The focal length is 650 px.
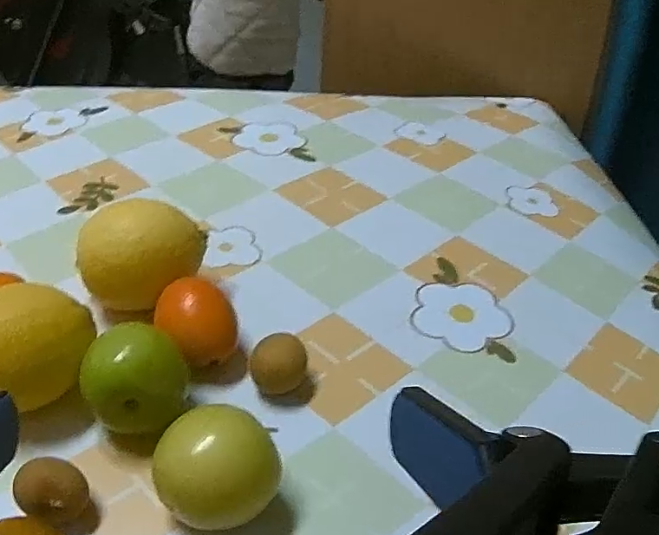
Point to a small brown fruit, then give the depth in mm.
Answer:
(277,362), 283 mm

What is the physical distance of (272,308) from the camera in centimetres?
34.1

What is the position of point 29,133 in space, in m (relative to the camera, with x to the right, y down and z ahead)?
(-0.239, -0.108, 0.473)

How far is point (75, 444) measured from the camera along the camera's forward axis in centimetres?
25.8

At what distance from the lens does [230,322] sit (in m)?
0.293

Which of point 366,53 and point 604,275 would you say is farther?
point 366,53

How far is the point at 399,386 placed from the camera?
30.5 cm

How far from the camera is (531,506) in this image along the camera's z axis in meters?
0.080

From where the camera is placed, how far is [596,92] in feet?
1.965

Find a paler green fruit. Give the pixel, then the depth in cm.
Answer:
[215, 465], 21.6 cm

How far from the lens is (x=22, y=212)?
389mm

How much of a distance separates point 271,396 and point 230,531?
2.87 inches

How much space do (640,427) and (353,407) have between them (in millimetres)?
147

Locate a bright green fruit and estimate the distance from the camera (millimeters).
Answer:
[134,376], 246 millimeters

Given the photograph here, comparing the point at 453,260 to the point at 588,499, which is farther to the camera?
the point at 453,260

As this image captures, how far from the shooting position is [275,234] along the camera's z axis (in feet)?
1.282

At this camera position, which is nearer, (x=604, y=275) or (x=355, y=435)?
(x=355, y=435)

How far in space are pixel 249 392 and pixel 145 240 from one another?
3.41 inches

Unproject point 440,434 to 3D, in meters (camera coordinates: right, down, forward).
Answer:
(0.021, 0.031, 0.117)

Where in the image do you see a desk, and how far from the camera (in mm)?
(407, 192), 442 mm

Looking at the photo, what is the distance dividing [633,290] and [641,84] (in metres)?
0.269

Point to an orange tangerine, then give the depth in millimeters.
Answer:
[197,322], 284 millimeters
